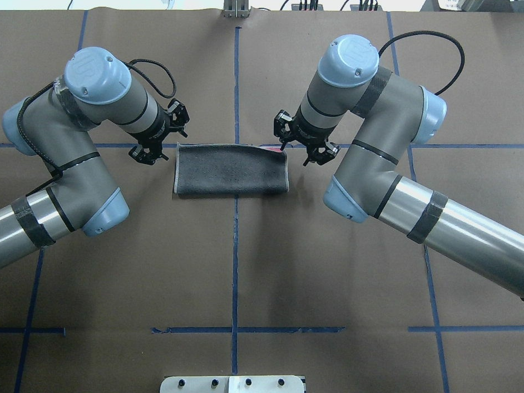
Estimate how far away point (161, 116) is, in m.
0.672
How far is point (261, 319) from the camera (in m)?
0.763
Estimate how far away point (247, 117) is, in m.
0.924
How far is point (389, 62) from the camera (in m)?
0.982
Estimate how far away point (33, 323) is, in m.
0.758
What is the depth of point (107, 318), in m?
0.763
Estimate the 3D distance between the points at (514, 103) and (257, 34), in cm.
65.3
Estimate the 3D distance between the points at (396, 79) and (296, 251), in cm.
39.9
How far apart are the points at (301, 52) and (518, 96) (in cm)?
53.8
